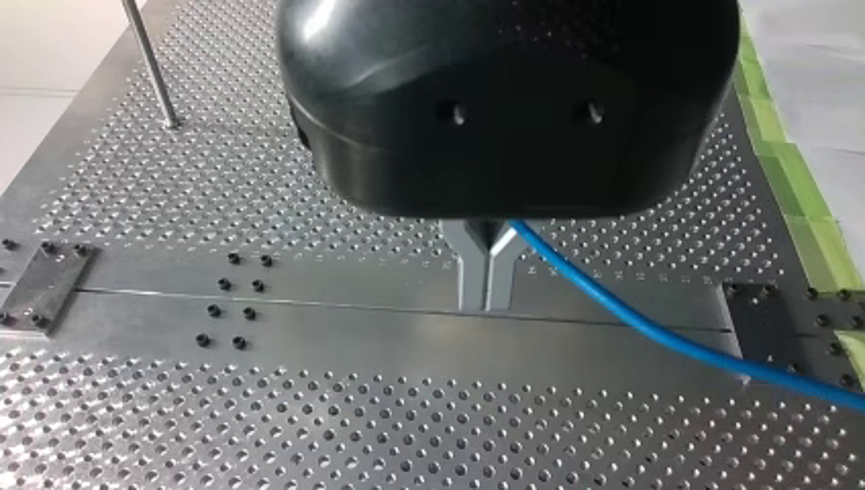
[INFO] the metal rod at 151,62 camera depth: 64 cm
